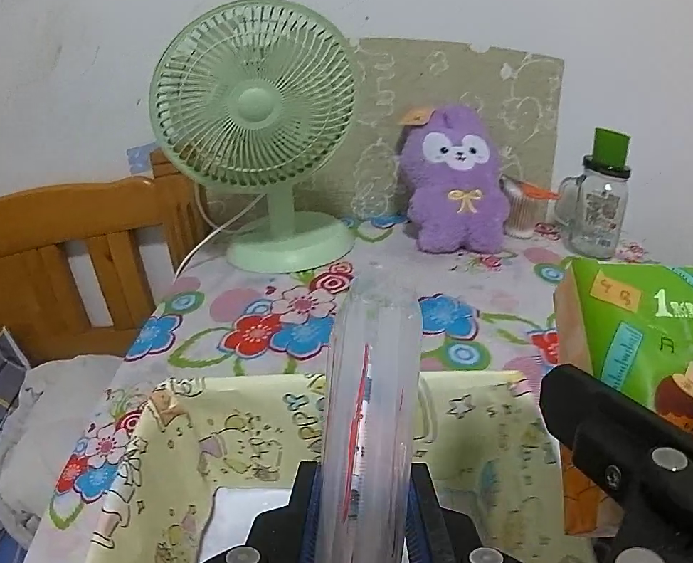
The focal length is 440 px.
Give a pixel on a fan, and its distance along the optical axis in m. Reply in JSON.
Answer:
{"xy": [255, 132], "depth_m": 0.414}

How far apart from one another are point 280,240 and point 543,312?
0.335m

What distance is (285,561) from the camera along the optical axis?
0.238 ft

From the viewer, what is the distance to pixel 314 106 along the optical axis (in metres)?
0.421

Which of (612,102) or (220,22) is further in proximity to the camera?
(612,102)

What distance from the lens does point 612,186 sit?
20.30 inches

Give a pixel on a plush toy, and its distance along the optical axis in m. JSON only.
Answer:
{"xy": [455, 181], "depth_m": 0.549}

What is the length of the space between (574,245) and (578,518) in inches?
22.60

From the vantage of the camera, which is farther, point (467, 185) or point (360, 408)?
point (467, 185)

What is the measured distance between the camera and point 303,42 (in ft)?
1.274

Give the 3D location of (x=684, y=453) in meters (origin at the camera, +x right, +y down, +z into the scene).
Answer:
(0.061, 0.028, 0.057)

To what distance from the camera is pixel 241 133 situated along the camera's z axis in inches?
16.27

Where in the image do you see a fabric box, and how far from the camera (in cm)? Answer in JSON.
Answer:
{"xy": [240, 434], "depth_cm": 22.5}

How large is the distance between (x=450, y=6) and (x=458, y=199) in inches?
11.98

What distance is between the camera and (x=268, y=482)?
24.2 cm

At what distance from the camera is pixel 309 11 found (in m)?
0.377

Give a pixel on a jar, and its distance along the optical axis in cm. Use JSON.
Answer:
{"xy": [600, 203], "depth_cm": 53.1}

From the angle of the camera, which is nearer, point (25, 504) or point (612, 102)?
point (25, 504)

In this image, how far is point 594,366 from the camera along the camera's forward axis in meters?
0.092

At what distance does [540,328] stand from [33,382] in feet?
2.309

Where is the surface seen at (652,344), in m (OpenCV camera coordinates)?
(0.073, 0.012, 0.086)
